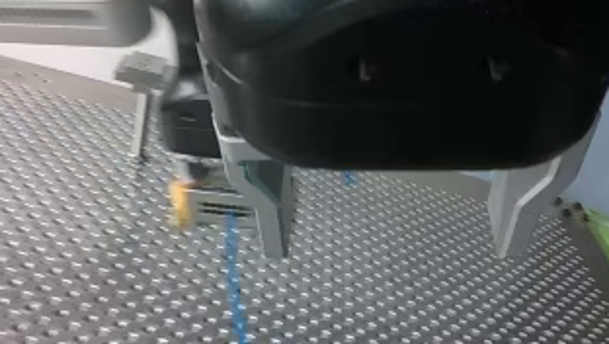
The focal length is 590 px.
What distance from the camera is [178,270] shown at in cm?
49.6

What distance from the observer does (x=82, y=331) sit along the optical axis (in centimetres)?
41.8

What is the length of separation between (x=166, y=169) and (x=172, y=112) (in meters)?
0.34

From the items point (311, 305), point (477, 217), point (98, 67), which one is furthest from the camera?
point (98, 67)

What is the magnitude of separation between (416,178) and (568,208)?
0.23 meters

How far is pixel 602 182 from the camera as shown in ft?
2.95

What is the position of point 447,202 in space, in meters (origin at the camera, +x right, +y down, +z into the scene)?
(0.176, 0.037, 0.718)

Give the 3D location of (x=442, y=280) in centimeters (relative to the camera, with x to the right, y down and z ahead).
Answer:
(13.6, 10.7, 57.6)

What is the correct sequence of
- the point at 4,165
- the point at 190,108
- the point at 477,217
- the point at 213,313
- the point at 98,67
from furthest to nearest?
1. the point at 98,67
2. the point at 477,217
3. the point at 4,165
4. the point at 213,313
5. the point at 190,108

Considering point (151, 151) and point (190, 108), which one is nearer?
point (190, 108)

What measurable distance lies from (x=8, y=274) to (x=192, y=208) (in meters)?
0.20

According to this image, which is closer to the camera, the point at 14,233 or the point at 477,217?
the point at 14,233

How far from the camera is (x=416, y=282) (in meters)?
0.56

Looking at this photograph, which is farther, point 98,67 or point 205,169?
point 98,67

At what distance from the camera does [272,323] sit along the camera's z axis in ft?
1.54

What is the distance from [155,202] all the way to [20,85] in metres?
0.25

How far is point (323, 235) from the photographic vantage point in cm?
59.0

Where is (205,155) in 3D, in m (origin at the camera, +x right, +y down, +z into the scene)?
(-0.049, -0.008, 0.300)

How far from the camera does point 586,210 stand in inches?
31.99

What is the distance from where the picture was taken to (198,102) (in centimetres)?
28.5

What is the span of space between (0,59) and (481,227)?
59.9 cm

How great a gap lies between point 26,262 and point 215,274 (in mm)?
141

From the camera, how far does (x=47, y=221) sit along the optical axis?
50.7 centimetres
